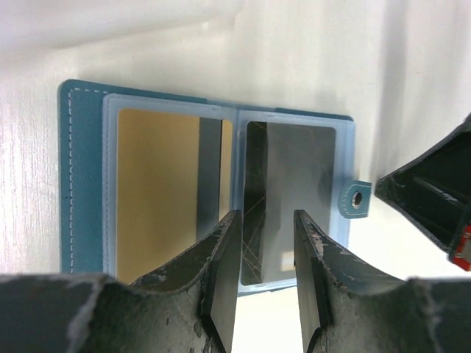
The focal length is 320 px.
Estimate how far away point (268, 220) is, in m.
0.167
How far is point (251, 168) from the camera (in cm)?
16.5
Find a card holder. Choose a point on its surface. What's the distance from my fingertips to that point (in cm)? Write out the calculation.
Where the fingertips would meet: pixel (267, 217), depth: about 14.9 cm
Card holder: pixel (174, 158), depth: about 14.7 cm
Forward = object depth - fingertip depth = 14.7 - 14.9 = -0.2 cm
Right of the fingertips: about -4.3 cm
Down from the fingertips: about -2.7 cm
Straight-line distance = sqrt(forward^2 + right^2 + down^2) = sqrt((-0.2)^2 + (-4.3)^2 + (-2.7)^2) = 5.1 cm
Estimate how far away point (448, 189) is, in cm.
16.8
